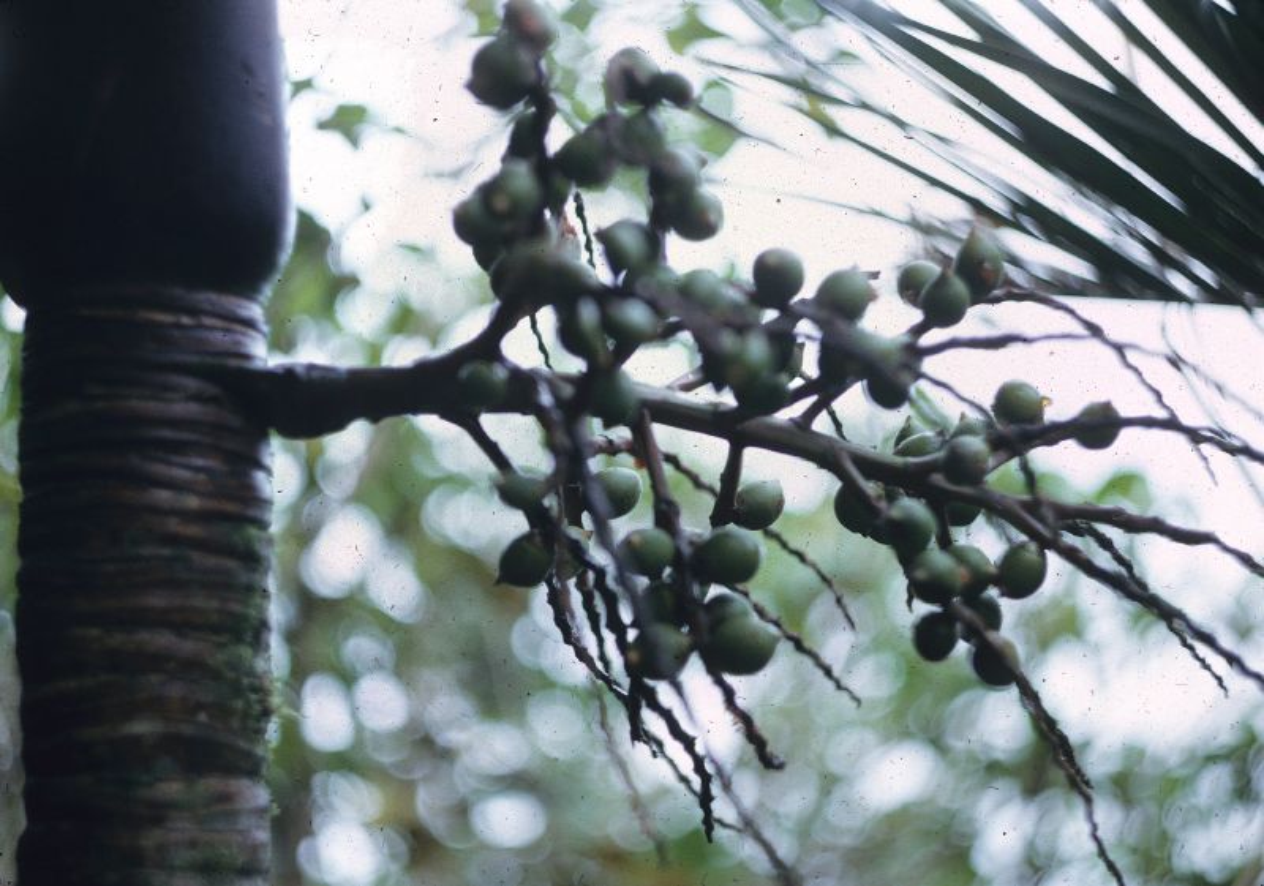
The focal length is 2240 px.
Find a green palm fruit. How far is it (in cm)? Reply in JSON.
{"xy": [740, 646], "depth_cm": 62.4}
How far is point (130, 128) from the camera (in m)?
0.682
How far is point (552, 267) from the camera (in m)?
0.585
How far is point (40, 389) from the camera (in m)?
0.680
